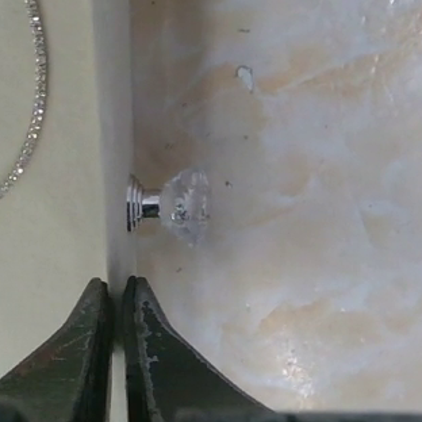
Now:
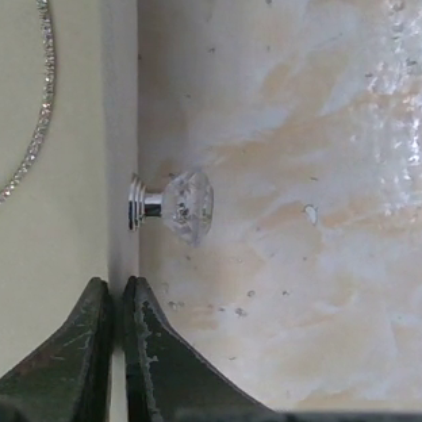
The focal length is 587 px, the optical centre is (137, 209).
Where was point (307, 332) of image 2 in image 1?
[262, 231]
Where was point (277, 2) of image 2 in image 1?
out of view
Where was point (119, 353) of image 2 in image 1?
on the gripper
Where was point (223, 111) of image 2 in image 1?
out of view
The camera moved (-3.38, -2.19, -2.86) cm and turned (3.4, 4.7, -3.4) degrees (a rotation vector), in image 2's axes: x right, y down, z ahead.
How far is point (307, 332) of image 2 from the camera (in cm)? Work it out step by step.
In image 1: (262, 231)
Lens distortion: small
Corrected for the turn = (262, 231) rotated by (-3.4, -4.7, 3.4) degrees = (210, 271)
Shift in x = 210 - 307 = -97 px
Pixels from centre = 210 - 137 = 73 px
Depth = (focal length × move right - pixels from centre × move ahead) / shift = (587 × (-3.38) - 73 × (-2.86)) / (-97) = (-1984.06 - (-208.78)) / (-97) = -1775.28 / (-97) = 18.3 cm
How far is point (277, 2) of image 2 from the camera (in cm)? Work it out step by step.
In image 1: out of view, so can't triangulate
Depth ≈ 14.2 cm
